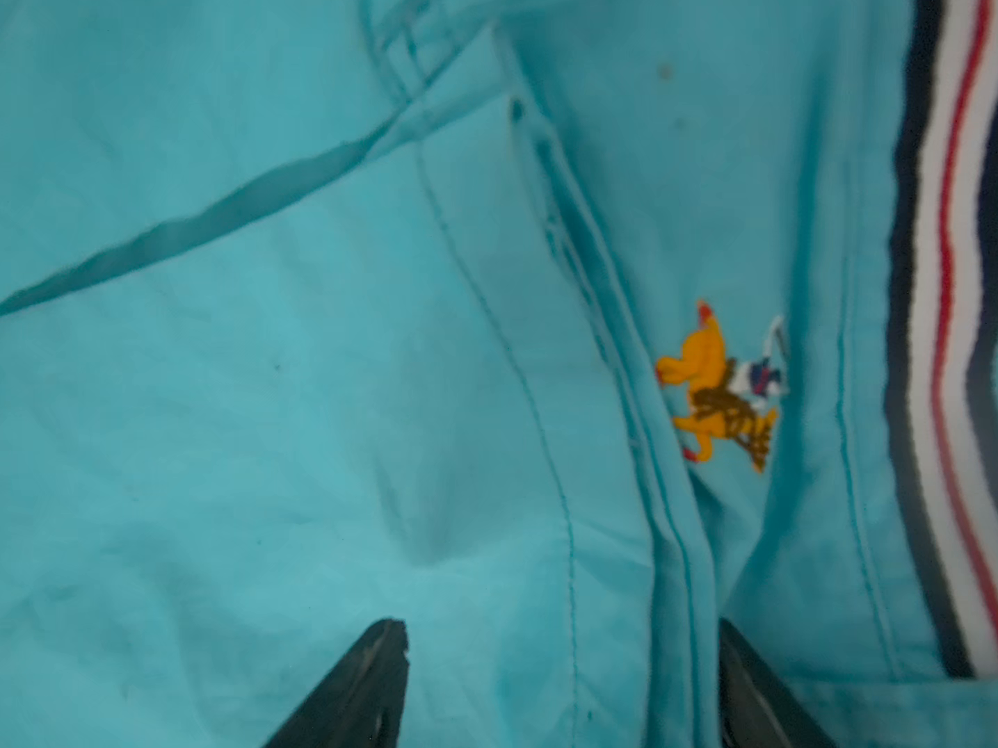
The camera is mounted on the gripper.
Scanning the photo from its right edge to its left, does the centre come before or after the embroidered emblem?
after
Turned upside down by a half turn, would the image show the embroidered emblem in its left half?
yes
